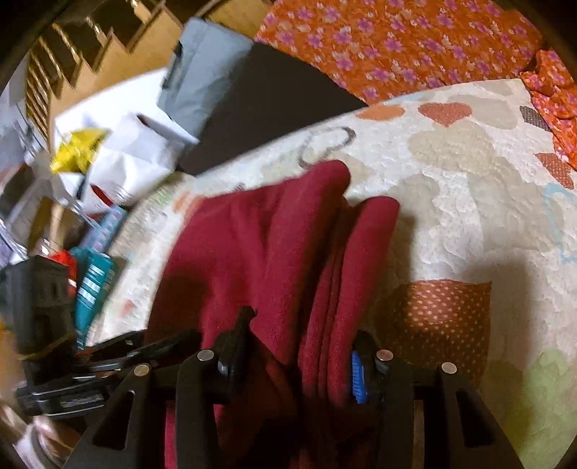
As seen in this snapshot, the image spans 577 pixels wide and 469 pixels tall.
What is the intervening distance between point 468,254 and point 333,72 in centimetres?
42.6

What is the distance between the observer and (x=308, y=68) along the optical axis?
1.102 ft

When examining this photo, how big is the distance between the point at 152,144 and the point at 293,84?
565mm

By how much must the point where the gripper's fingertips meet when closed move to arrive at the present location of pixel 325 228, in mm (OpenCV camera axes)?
(21, -54, 11)

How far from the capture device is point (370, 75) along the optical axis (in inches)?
12.33

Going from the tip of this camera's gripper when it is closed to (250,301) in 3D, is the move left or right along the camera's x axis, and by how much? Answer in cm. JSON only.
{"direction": "left", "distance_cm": 2.8}

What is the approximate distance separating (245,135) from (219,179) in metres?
0.146

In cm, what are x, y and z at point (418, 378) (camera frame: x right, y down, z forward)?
(5.2, 4.9, 6.8)

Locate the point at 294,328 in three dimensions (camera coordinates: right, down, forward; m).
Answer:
(0.002, 0.036, 0.108)

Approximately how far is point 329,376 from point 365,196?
0.598 feet

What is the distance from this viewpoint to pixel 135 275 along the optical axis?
48.3cm

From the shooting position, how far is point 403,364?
7.5 centimetres

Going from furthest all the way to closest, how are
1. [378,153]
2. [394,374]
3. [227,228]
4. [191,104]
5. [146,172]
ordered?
[146,172] → [191,104] → [378,153] → [227,228] → [394,374]

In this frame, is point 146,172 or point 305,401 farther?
point 146,172

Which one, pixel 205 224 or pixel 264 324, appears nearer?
pixel 264 324

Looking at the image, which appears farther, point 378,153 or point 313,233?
point 378,153

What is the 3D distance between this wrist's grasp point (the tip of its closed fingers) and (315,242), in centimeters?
4.7

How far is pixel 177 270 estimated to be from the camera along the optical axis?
184mm

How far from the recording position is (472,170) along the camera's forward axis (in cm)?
15.7

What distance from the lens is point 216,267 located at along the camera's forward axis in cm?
17.3

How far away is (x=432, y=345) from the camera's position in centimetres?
11.3

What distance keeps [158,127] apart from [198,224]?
826 mm

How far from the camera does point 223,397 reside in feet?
0.209

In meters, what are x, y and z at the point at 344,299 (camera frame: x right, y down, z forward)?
(0.028, 0.022, 0.111)

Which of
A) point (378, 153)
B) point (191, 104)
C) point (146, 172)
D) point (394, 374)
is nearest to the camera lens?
point (394, 374)

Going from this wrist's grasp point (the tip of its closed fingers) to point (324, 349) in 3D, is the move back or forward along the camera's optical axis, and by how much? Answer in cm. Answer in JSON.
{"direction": "back", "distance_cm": 2.9}

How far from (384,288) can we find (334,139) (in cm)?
26.5
